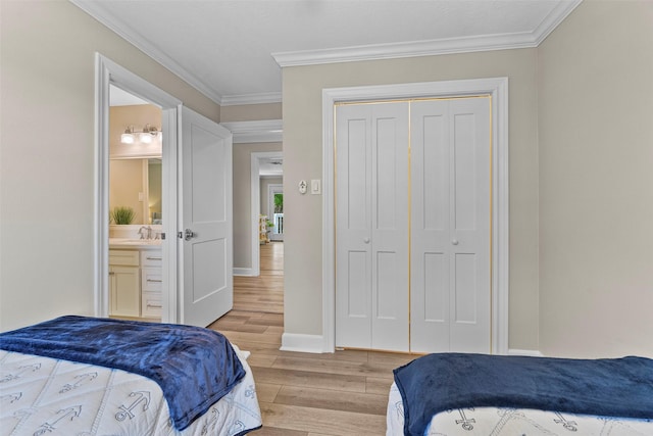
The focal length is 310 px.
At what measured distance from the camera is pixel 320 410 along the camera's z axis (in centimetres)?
178

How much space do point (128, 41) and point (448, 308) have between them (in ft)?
10.2

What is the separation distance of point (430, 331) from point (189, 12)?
2863 millimetres

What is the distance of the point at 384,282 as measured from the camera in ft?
8.28

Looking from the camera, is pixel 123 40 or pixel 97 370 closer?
pixel 97 370

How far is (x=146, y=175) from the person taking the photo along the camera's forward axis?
3807 mm

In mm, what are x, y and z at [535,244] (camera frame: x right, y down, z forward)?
(1549, 197, 2277)

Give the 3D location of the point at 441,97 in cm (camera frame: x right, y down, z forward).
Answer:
(90, -94, 241)

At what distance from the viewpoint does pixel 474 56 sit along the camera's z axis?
7.65 ft

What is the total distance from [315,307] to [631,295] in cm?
194

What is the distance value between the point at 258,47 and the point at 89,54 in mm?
1119

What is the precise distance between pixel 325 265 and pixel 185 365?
1.46m

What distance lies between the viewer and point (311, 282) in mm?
2576

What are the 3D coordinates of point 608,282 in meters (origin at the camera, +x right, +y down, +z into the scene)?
(1.48, 0.34, 1.61)

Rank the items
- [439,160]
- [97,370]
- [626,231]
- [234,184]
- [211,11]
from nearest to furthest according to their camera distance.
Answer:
[97,370] < [626,231] < [211,11] < [439,160] < [234,184]

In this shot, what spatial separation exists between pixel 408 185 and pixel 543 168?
0.93 metres

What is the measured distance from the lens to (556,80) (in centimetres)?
203

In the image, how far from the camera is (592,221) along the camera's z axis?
5.61 ft

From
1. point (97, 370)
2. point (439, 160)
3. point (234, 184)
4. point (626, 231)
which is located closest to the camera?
point (97, 370)

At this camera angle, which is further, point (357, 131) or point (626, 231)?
point (357, 131)

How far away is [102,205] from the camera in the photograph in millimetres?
1978

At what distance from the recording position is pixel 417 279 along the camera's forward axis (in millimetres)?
2473

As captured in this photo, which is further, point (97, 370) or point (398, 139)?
point (398, 139)
